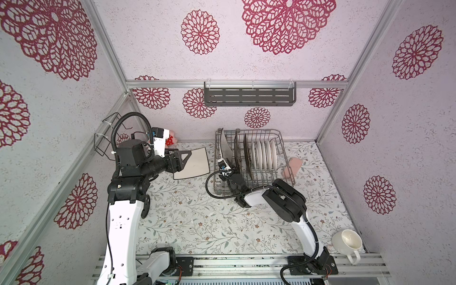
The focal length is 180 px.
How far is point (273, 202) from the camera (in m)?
0.58
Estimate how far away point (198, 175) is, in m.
1.03
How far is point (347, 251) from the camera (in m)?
0.79
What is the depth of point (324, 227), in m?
0.86
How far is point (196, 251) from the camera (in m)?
0.80
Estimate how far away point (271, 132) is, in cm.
120.0
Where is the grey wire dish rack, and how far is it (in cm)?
(257, 170), 107.7 cm
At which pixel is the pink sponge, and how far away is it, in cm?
(295, 163), 109.6 cm
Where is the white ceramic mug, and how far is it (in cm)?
(348, 242), 81.6 cm
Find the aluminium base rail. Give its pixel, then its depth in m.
(210, 266), 0.765 m
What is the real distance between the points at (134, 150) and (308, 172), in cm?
96.4
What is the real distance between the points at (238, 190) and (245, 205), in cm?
7.6
